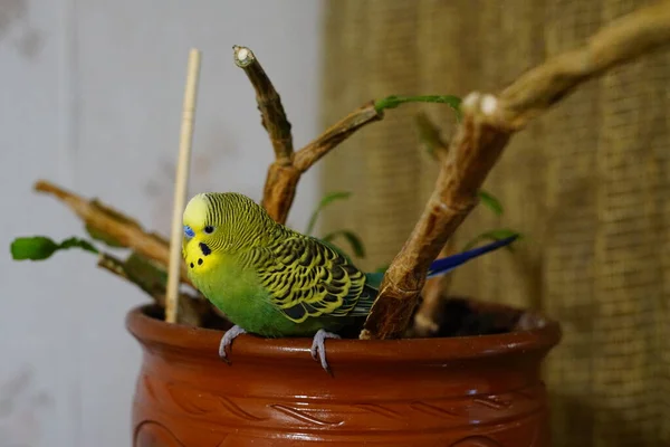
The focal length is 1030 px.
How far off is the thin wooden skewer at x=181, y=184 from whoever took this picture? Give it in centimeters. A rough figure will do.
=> Roughly 57 cm.
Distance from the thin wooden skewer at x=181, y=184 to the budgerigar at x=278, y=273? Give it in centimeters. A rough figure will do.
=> Roughly 11 cm.
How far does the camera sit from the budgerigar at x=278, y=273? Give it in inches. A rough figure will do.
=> Roughly 19 in.
